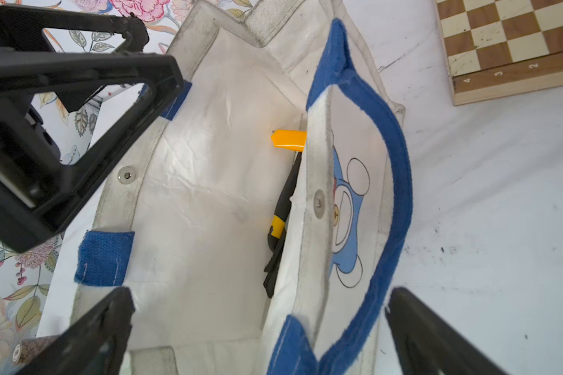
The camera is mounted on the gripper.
[request] Please give the horizontal and the vertical move that line up the jaws with the chessboard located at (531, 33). Report lengths in meters. Format: JSON Positive means left and down.
[reply] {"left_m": -0.272, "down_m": -0.071}
[request] In the direction the gripper is pointing, how far off is the chessboard in meters? Format: JSON
[reply] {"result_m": 0.227}
